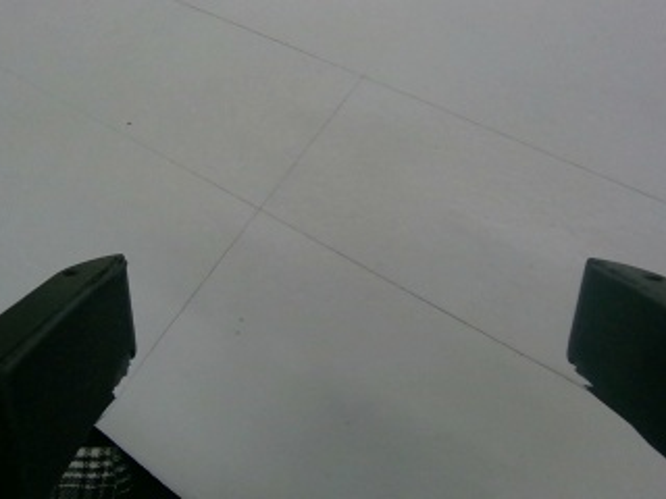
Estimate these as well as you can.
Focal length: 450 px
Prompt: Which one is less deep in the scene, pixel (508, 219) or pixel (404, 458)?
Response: pixel (404, 458)

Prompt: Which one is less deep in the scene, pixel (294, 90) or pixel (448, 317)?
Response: pixel (448, 317)

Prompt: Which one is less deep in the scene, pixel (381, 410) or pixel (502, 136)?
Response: pixel (381, 410)

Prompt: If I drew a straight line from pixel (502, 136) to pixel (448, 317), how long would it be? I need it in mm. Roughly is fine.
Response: 95

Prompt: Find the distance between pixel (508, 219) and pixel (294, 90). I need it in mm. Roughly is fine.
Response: 123

